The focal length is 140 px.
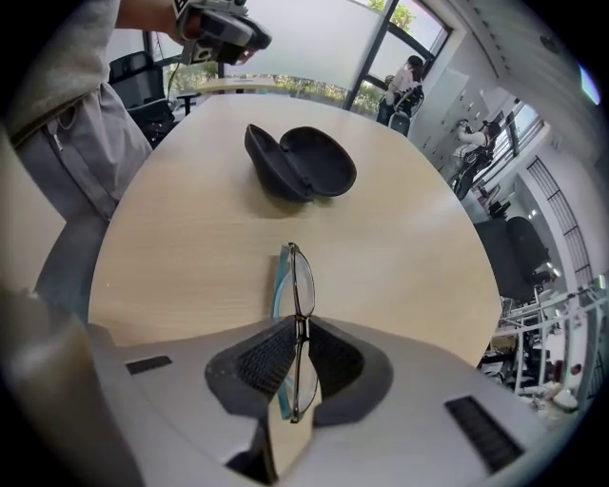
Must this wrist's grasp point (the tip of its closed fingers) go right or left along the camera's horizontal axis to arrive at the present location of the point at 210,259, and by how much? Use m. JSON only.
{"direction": "left", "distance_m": 0.096}

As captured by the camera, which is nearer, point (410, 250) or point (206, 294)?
point (206, 294)

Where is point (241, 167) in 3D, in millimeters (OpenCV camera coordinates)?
(-104, -134, 215)

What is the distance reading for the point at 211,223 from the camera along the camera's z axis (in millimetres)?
164

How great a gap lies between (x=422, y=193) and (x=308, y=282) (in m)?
0.422

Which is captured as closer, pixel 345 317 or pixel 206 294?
pixel 206 294

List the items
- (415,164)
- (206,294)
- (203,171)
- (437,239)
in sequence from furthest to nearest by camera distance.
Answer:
(415,164)
(437,239)
(203,171)
(206,294)

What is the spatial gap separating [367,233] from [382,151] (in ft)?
1.212

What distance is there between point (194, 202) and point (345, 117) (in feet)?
2.137

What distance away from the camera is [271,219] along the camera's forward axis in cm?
18.5

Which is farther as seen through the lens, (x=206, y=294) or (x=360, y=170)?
(x=360, y=170)

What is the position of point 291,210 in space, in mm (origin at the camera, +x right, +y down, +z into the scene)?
(-16, -51, 198)

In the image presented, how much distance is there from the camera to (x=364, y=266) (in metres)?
0.184

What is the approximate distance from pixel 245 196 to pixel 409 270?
0.277 metres

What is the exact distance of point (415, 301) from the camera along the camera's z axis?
0.178 m

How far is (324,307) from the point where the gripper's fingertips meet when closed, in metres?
0.056

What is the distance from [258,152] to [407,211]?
0.309 meters

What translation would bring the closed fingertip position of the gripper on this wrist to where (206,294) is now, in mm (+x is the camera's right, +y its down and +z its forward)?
(-92, -5, 21)

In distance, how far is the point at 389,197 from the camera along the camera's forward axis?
0.272 metres

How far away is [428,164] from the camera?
0.498 m

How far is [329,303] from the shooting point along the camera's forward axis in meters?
0.153

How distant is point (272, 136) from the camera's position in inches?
10.93

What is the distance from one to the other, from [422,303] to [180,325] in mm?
318

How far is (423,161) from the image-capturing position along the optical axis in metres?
0.492

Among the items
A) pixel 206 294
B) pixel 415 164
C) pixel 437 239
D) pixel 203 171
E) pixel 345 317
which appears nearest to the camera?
pixel 206 294

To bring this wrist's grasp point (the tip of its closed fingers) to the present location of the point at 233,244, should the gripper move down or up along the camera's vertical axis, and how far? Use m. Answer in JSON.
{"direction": "up", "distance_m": 0.056}

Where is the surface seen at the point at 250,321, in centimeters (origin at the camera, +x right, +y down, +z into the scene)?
(-5.4, 7.6, 13.3)
